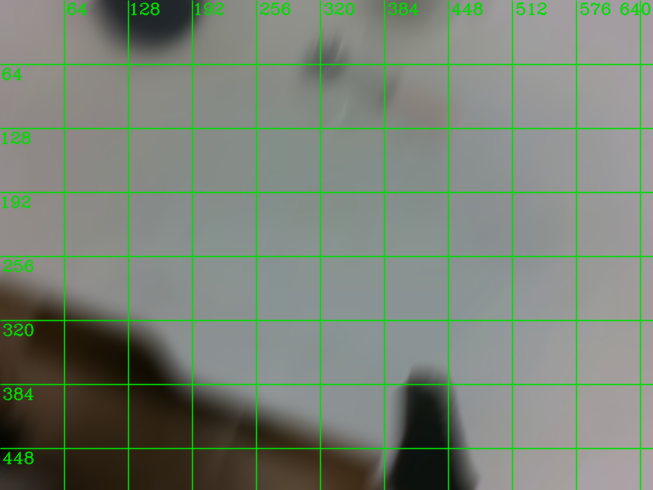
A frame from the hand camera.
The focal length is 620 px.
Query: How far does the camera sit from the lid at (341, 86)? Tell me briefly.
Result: Somewhere near 53.7 centimetres.
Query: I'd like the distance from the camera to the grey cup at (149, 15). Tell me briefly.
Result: 53.8 centimetres from the camera.
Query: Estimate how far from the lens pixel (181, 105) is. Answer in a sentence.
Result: I'd say 52.8 centimetres.
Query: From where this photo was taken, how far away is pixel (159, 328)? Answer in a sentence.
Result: That's 48.4 centimetres.
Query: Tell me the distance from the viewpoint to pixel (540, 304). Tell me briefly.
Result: Looks like 50.1 centimetres.
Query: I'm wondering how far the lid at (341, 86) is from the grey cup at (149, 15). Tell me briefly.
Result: Estimated: 17.5 centimetres.
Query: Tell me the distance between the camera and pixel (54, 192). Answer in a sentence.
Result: The camera is 50.7 centimetres from pixel (54, 192).
